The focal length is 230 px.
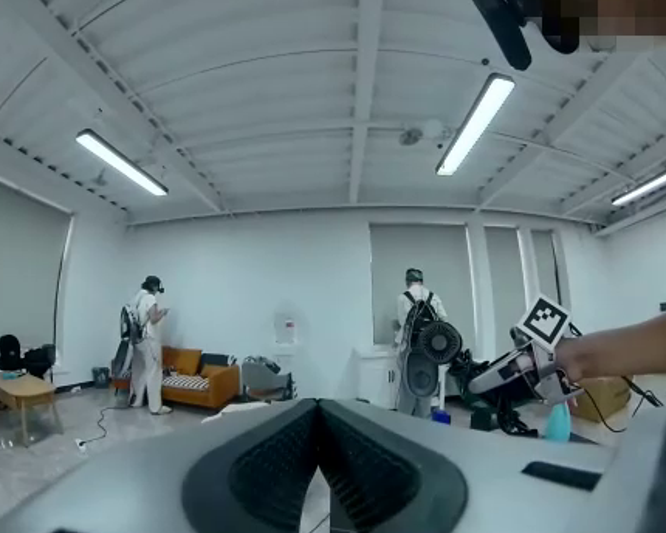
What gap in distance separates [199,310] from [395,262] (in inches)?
113.29

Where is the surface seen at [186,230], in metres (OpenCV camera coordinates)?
(-2.289, -0.602, 3.286)

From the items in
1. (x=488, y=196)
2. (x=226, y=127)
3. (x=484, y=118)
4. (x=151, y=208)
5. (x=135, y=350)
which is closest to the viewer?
(x=484, y=118)

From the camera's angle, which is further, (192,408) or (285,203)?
(285,203)

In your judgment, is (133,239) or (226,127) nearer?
(226,127)

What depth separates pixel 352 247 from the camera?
318.6cm

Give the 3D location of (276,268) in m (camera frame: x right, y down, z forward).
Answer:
(-0.772, 0.028, 3.126)

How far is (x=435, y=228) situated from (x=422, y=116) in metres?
1.80

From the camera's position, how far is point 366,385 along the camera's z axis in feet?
7.65

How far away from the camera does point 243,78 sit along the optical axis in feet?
4.72

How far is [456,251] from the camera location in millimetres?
3257

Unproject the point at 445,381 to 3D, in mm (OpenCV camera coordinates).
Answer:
(1455, 1460, 2628)

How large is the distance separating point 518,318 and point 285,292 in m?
3.52

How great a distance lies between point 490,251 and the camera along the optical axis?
3.24m

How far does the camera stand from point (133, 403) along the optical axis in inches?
78.92

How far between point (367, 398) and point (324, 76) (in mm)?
3014

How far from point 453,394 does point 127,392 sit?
4.39m

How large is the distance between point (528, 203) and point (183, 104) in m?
4.64

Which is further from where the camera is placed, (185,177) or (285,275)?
(285,275)

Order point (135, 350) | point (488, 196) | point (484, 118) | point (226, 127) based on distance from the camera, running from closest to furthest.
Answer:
1. point (484, 118)
2. point (226, 127)
3. point (135, 350)
4. point (488, 196)

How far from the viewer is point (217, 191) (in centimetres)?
296.9

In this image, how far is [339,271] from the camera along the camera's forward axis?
3.11 m

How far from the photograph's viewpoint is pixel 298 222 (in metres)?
3.27
